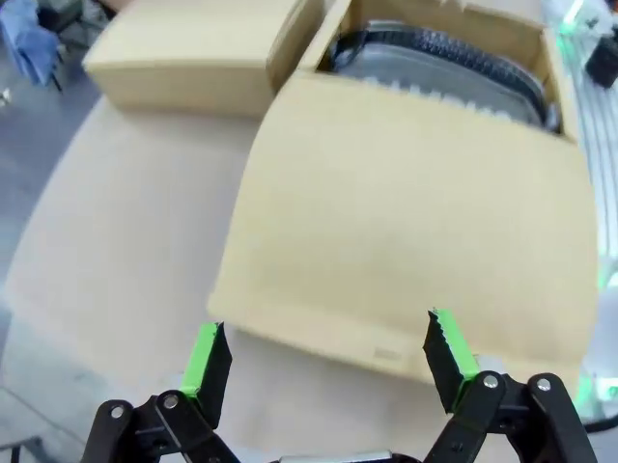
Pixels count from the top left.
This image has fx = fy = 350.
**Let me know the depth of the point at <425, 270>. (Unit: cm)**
19.6 centimeters

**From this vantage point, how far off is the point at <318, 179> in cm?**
22.6 centimeters

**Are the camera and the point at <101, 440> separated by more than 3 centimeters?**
yes

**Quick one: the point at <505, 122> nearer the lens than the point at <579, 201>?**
no

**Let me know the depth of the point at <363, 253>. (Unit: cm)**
20.5 centimeters

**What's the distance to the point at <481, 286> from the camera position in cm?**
18.6 centimeters

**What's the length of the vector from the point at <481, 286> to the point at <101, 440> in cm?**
19.6 centimeters

